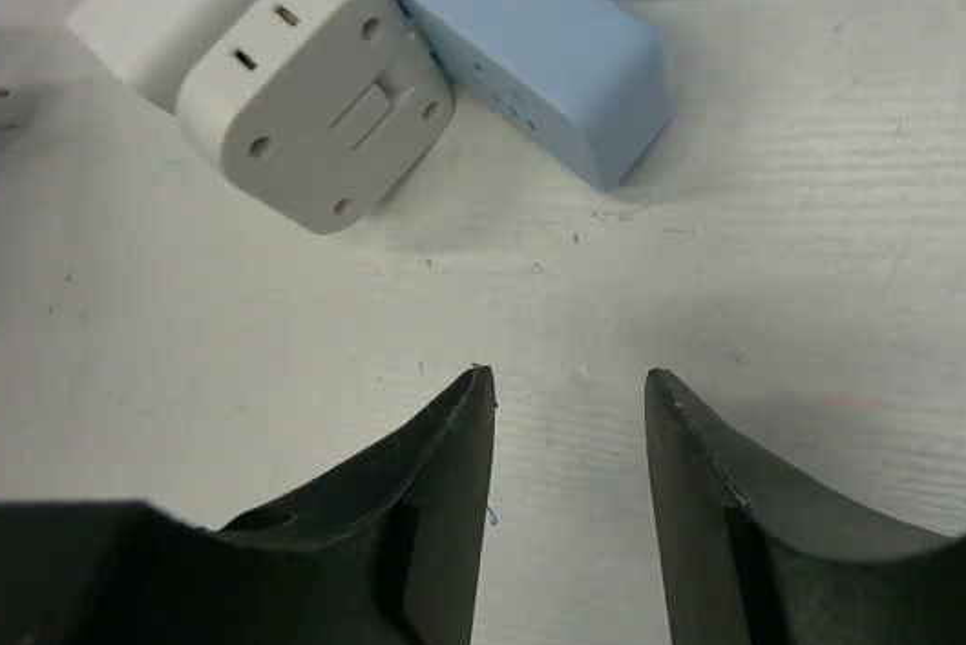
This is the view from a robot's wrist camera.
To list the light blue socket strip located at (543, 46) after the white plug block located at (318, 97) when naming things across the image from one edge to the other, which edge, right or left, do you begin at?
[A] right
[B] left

[B] left

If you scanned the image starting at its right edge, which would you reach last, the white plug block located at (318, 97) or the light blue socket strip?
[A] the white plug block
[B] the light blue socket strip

[A] the white plug block

